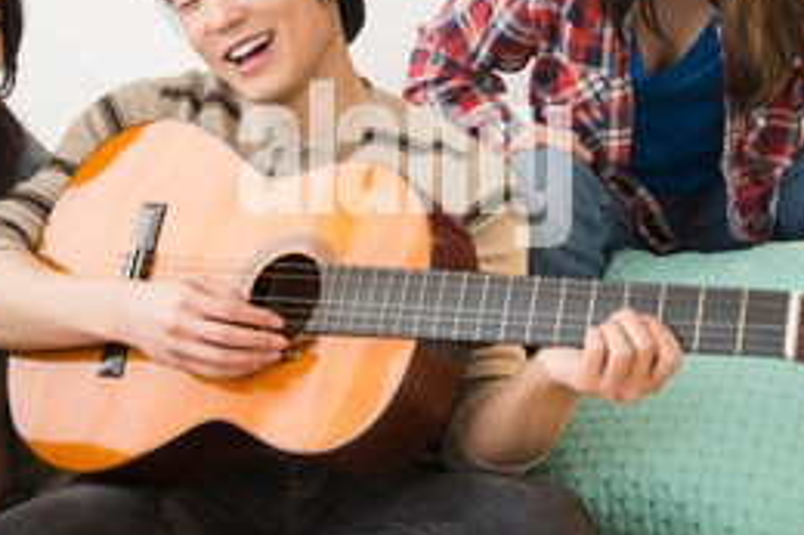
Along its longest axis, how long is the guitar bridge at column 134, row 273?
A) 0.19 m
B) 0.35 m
A
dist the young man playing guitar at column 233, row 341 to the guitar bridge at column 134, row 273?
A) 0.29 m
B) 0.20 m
B
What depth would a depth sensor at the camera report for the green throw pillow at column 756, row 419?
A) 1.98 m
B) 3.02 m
A
